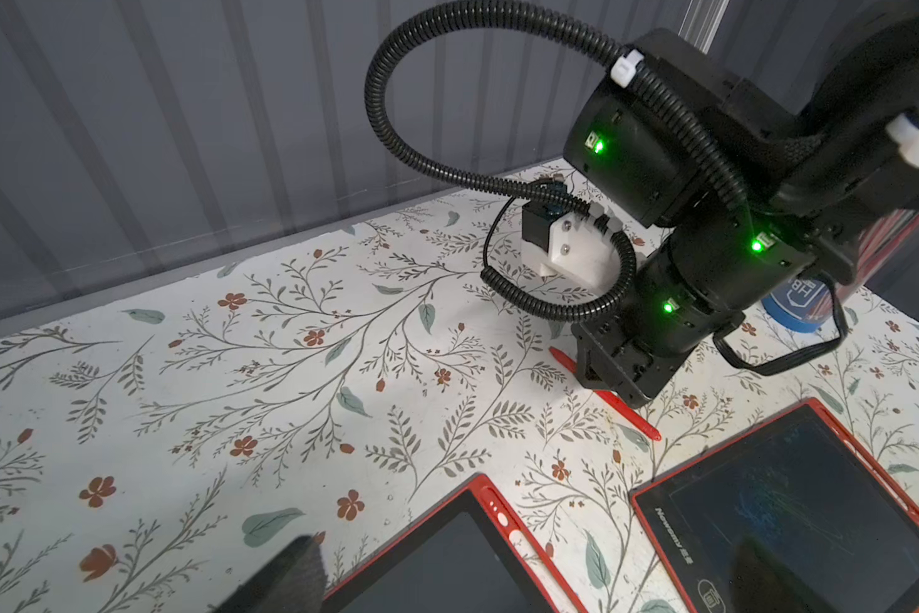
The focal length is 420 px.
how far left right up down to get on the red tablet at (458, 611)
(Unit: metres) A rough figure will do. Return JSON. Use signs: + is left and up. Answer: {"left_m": 0.04, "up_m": -0.16}
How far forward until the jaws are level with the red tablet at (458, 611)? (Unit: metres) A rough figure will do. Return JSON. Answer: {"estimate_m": 0.08}
